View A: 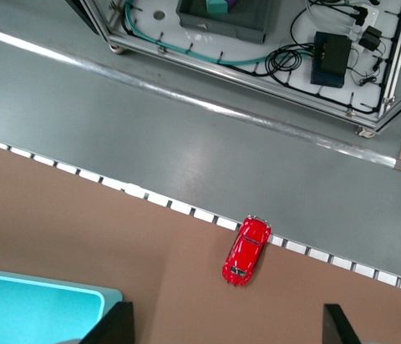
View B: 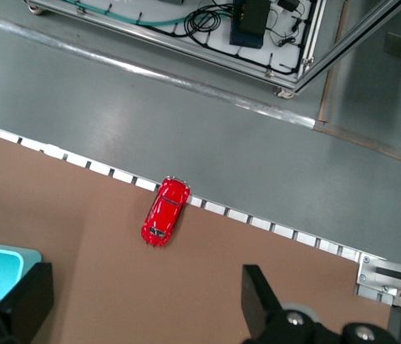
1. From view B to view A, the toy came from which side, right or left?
left
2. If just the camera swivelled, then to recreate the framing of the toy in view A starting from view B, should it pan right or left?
left
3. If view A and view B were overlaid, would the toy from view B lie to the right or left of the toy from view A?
left
